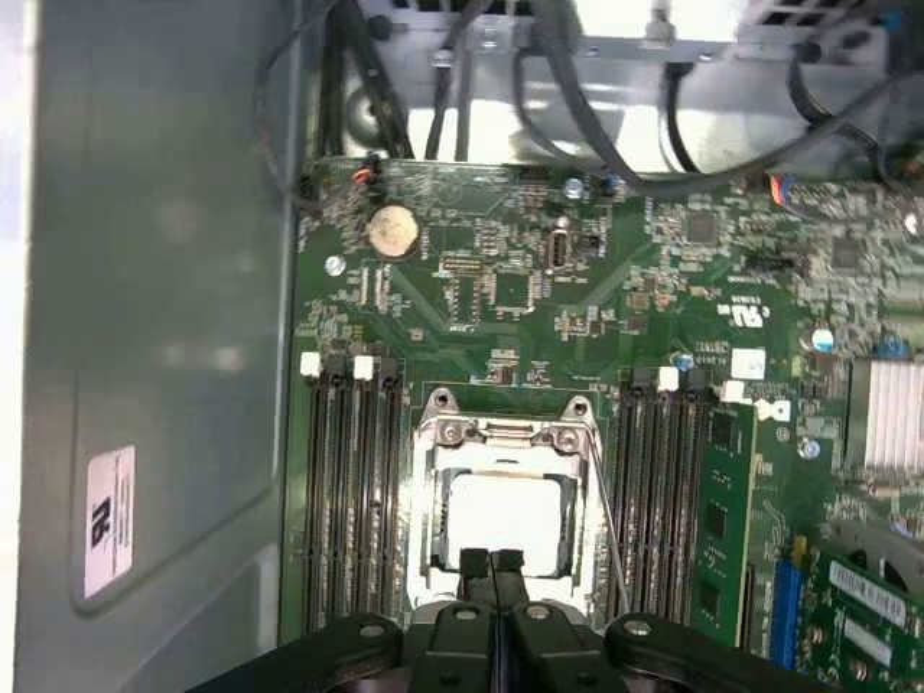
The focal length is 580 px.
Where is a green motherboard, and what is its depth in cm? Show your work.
Position in the image: (708, 324)
Edges: (290, 399), (847, 417)
Size in pixels = √((847 − 290)² + (417 − 399)²) = 557 px
True size ≈ 22.5 cm
Distance = focal length × true size / size in pixels = 580 × 22.5 / 557 = 23.4 cm
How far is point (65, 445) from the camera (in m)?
0.11
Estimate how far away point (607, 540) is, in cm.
23.1
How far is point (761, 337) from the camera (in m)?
0.23
